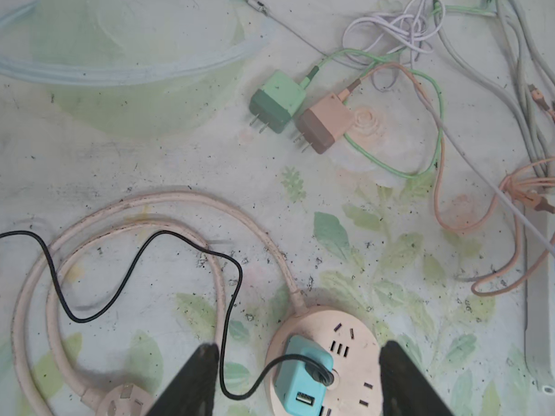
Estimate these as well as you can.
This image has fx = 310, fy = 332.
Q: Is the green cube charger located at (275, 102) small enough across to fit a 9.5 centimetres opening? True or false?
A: True
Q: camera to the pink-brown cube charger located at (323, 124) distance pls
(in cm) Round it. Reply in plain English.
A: The range from the camera to the pink-brown cube charger located at (323, 124) is 30 centimetres.
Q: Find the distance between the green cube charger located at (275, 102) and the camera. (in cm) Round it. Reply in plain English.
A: The distance from the camera to the green cube charger located at (275, 102) is 30 centimetres.
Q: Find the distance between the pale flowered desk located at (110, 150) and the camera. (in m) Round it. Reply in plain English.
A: The pale flowered desk located at (110, 150) lies at roughly 0.28 metres from the camera.
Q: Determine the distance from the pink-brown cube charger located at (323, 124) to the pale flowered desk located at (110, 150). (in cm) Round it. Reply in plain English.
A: The distance separating the pink-brown cube charger located at (323, 124) and the pale flowered desk located at (110, 150) is roughly 20 centimetres.
